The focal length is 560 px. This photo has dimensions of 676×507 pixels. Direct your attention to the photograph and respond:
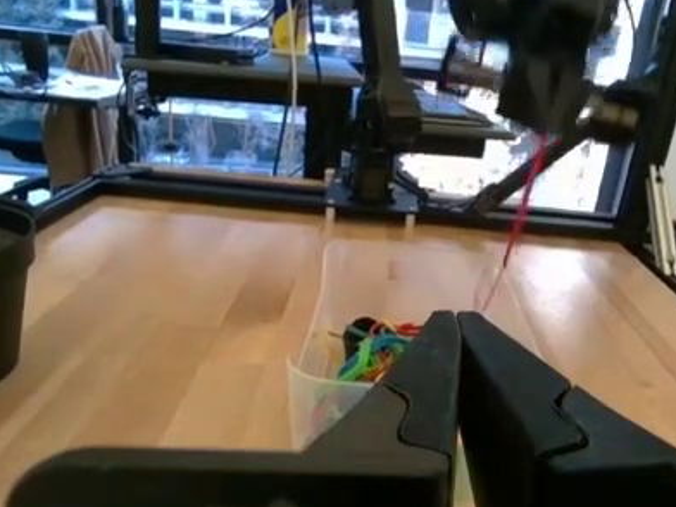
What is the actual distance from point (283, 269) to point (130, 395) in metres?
0.233

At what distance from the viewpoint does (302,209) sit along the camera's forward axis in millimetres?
769

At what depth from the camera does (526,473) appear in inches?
2.47

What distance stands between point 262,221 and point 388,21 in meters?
0.298

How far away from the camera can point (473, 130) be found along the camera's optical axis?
1.161m

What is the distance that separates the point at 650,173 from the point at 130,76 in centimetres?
102.1

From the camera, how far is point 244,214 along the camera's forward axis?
748 mm

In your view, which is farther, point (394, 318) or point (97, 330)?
point (394, 318)

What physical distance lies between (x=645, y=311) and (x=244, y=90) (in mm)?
906

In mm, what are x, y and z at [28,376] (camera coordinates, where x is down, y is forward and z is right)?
(83, 398, -208)

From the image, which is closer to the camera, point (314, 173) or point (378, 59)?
point (378, 59)

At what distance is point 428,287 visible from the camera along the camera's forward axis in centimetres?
57.6

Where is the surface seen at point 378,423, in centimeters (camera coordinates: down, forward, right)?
(1.9, 6.4, 0.5)

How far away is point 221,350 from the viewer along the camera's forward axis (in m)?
0.442

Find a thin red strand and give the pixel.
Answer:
(523, 207)

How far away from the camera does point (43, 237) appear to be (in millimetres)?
623

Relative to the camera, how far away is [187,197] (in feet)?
2.538
